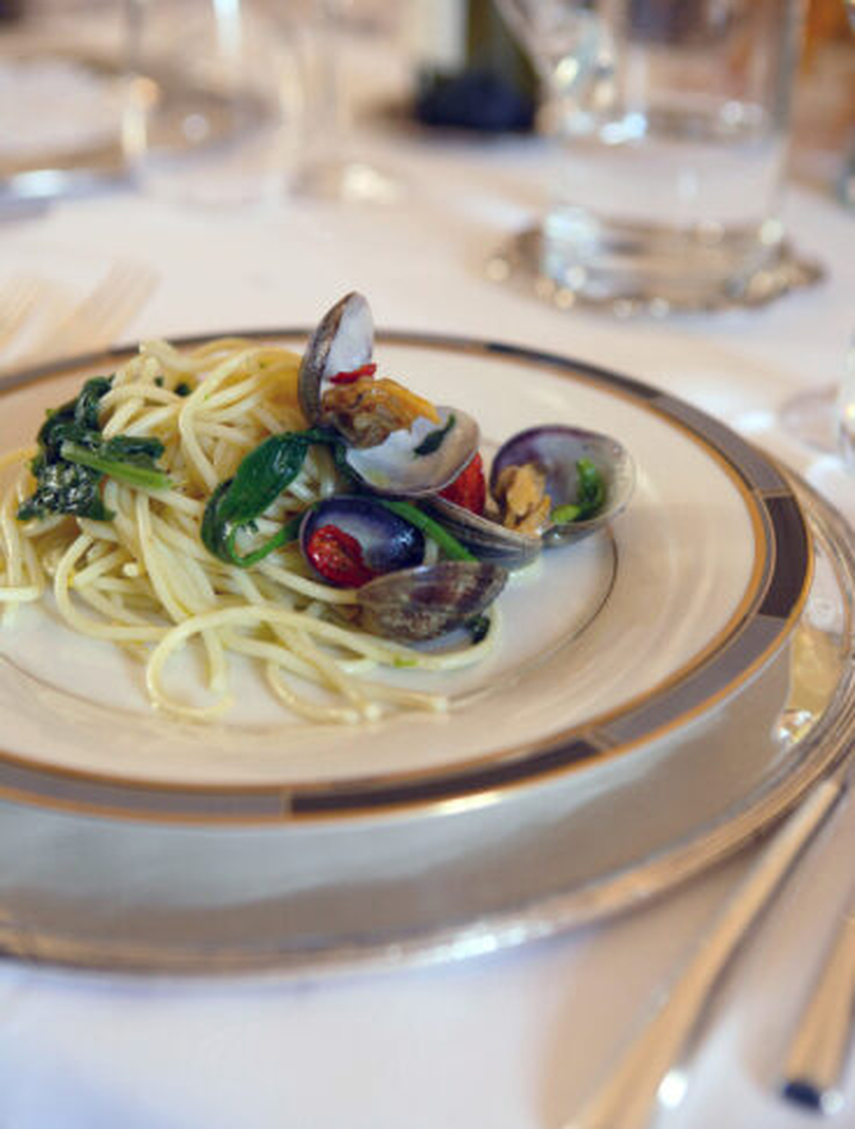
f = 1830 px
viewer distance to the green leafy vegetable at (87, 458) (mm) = 537
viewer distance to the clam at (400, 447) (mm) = 528
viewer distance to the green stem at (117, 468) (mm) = 538
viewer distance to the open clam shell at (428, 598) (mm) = 494
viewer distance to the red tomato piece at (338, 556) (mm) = 525
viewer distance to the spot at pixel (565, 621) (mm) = 520
